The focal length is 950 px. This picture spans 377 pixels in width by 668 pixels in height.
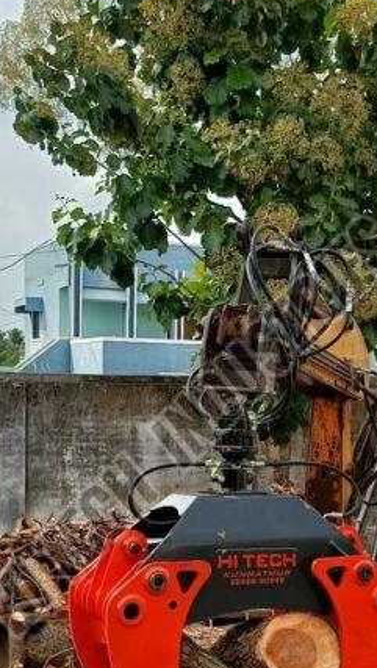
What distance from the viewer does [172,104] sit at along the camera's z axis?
9.23 m

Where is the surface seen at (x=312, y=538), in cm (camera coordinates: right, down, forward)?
(45, 74, 340)

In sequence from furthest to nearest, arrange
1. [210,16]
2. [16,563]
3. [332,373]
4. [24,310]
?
[24,310], [210,16], [16,563], [332,373]

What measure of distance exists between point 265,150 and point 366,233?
4.37 feet

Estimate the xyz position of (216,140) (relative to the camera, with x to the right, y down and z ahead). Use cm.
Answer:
(25, -174, 882)

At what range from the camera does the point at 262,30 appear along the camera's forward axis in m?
9.12

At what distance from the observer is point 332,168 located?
8762 millimetres

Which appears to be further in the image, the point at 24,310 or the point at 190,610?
the point at 24,310

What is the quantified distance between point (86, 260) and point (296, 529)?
662cm

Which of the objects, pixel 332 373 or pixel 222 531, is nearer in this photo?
pixel 222 531

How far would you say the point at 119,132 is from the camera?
926 cm

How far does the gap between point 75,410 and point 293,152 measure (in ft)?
12.1

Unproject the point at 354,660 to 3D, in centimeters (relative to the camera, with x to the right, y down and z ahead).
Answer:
(60, 118, 334)

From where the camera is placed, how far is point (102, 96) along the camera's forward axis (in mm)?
8947

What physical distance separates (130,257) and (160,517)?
6.20 meters

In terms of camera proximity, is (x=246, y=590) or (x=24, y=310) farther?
(x=24, y=310)

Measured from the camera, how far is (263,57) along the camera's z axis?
9.13 metres

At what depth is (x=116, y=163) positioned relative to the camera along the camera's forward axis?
30.5ft

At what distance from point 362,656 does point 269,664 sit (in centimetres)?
34

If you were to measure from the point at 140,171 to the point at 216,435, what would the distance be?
5801 millimetres

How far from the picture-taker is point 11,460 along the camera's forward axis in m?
10.2

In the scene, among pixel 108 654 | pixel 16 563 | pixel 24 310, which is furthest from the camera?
pixel 24 310

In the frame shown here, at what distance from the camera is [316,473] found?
575 centimetres
